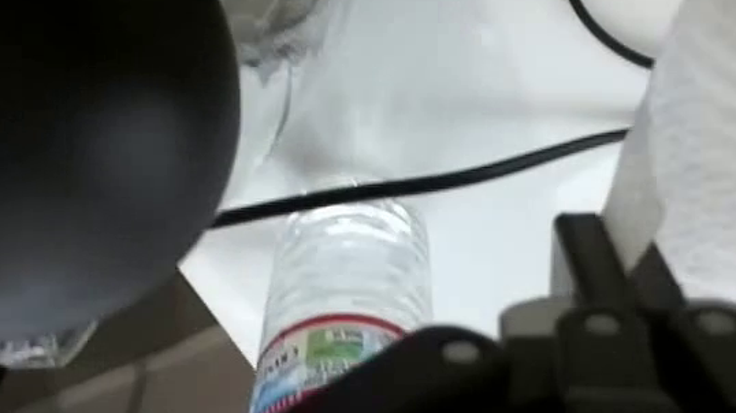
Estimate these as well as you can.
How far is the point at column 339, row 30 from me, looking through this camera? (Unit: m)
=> Its depth is about 0.395m.
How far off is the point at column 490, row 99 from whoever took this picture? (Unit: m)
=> Looks like 0.411m.
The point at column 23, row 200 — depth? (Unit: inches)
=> That's 6.9in.
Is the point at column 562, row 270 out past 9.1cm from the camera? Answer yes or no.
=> yes
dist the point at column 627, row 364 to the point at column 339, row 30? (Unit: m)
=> It comes to 0.294m.
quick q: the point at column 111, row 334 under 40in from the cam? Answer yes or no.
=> no
